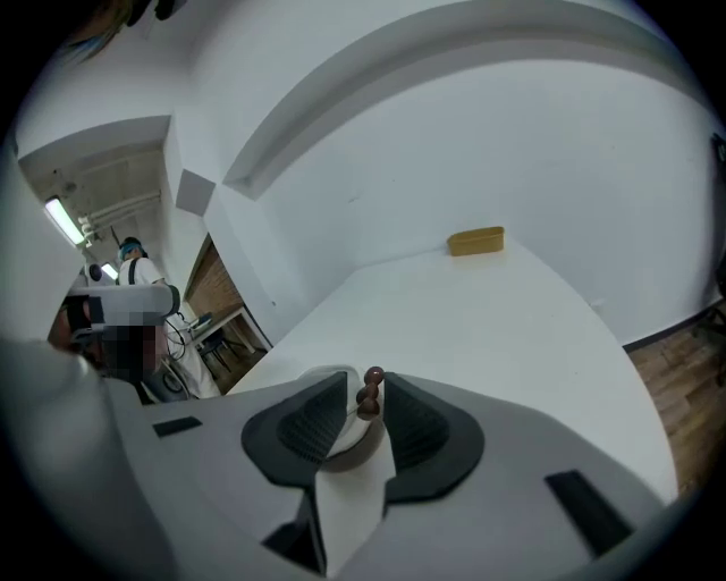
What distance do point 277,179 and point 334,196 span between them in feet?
1.160

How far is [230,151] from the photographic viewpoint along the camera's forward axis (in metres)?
0.550

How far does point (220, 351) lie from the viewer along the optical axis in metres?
2.327

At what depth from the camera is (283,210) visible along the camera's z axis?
0.788m

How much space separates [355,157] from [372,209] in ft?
0.679

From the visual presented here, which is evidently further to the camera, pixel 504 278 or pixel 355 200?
pixel 355 200

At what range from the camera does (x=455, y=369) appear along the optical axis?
0.191 meters

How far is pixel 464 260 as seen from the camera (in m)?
0.434

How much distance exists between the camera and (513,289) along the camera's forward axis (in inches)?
10.14

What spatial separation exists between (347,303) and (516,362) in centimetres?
40.0

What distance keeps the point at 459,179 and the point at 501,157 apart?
154mm

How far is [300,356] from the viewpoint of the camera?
1.106 feet

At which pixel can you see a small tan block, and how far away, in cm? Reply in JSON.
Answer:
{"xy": [474, 241], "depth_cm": 41.5}

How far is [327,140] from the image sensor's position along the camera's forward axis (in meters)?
0.537

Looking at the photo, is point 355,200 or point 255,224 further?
point 255,224

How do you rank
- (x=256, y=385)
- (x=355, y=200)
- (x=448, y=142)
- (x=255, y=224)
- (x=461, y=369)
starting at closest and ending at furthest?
(x=461, y=369) < (x=256, y=385) < (x=448, y=142) < (x=355, y=200) < (x=255, y=224)

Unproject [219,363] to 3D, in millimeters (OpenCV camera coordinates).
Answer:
(-2455, 1268, 2220)

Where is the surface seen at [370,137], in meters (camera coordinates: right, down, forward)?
(0.017, -0.525, 0.483)
